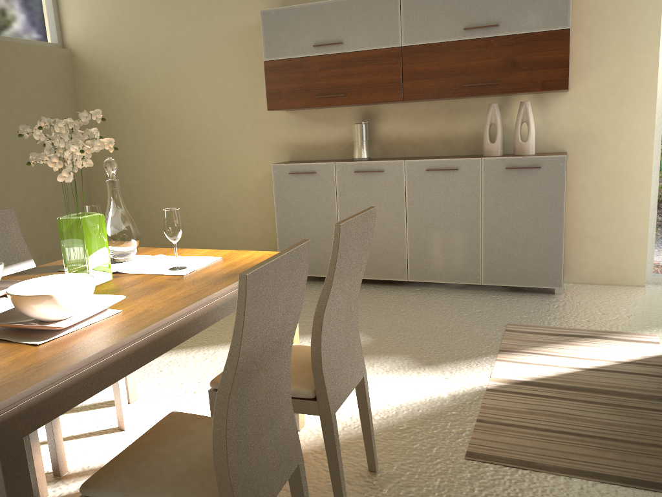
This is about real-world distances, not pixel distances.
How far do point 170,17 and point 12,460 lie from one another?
4923mm

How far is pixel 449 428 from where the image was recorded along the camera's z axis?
97.4 inches

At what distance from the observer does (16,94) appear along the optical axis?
5234 mm

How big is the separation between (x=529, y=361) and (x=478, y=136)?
2.06 m

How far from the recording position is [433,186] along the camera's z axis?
4383mm

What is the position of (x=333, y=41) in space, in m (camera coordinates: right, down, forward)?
(0.02, -1.60, 4.43)

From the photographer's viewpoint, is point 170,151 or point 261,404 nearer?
point 261,404

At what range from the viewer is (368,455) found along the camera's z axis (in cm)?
218

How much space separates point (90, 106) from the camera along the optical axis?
586 cm

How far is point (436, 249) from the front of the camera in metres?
4.48

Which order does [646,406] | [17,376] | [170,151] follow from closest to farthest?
[17,376] < [646,406] < [170,151]

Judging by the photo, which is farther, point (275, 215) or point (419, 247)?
point (275, 215)

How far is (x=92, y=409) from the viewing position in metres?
2.83

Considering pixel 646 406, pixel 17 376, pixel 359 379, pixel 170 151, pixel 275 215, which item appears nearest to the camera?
pixel 17 376

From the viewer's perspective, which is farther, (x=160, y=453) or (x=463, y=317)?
(x=463, y=317)

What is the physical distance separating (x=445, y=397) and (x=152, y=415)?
140 cm

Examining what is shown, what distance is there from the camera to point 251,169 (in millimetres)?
5325

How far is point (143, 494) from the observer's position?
1353mm

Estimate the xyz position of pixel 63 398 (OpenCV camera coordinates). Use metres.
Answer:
(-0.61, 0.34, 1.31)

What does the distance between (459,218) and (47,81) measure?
13.6ft

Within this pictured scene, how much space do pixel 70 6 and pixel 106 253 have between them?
15.4 feet

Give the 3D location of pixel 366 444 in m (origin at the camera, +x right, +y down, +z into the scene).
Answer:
(0.13, 0.74, 2.18)

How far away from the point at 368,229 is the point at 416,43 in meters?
2.73
